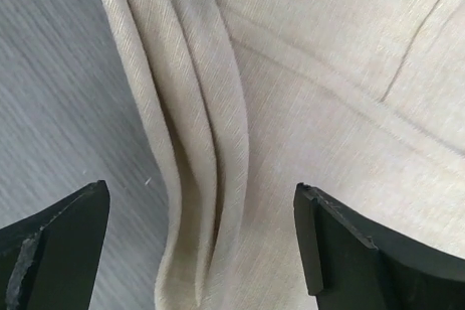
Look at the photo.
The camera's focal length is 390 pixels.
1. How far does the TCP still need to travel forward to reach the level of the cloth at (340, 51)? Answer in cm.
6.9 centimeters forward.
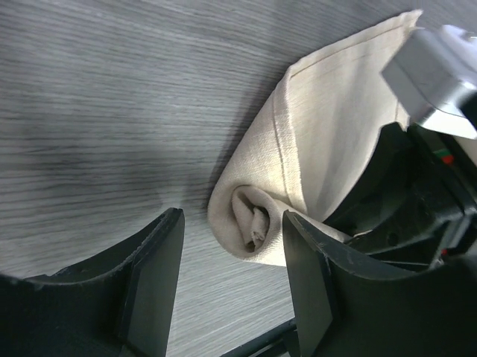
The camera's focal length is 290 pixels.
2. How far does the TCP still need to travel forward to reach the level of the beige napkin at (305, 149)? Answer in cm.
7.5 centimeters forward.
